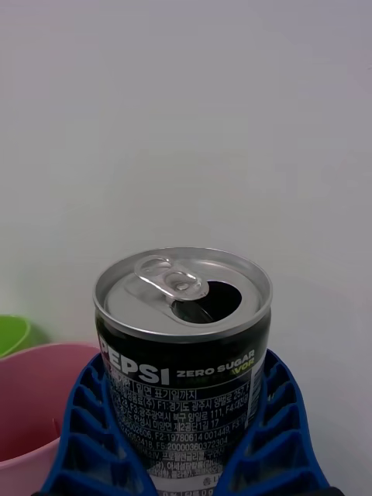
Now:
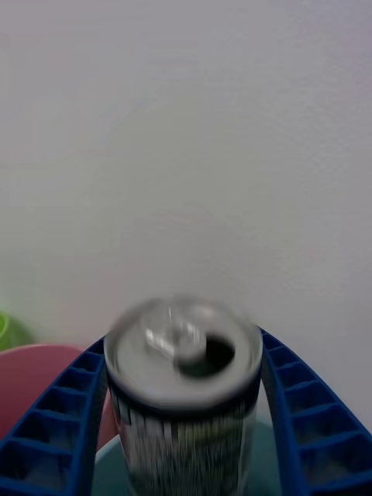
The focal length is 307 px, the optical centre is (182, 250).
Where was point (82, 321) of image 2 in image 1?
[93, 323]
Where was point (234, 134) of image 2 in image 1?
[210, 164]
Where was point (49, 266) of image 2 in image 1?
[64, 275]
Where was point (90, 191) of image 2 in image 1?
[98, 211]
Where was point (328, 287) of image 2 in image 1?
[289, 284]
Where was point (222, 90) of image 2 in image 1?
[200, 130]
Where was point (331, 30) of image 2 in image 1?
[276, 88]
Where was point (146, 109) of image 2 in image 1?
[142, 145]
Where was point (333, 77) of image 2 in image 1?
[280, 121]
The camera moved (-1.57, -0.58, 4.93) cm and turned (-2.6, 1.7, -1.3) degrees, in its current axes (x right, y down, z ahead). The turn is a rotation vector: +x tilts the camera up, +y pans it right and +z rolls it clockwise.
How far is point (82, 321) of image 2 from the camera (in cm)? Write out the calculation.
Same point in image 1: (93, 323)
Lens distortion: small
Corrected for the turn = (93, 323) rotated by (2.6, -1.7, 1.3) degrees = (82, 307)
Shift in y = 307 - 321 = -14 px
Pixels from centre = 307 - 250 = 57 px
Depth = (focal length * move down - pixels from centre * move ahead) / shift = (307 * (-0.58) - 57 * 4.93) / (-14) = (-178.06 - 281.01) / (-14) = -459.07 / (-14) = 32.8 cm
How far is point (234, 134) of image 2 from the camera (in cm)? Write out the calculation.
Same point in image 1: (210, 164)
Lens distortion: small
Corrected for the turn = (210, 164) rotated by (2.6, -1.7, 1.3) degrees = (203, 150)
Shift in x = 203 - 234 = -31 px
Pixels from centre = 203 - 182 = 21 px
Depth = (focal length * move right - pixels from centre * move ahead) / shift = (307 * (-1.57) - 21 * 4.93) / (-31) = (-481.99 - 103.53) / (-31) = -585.52 / (-31) = 18.9 cm
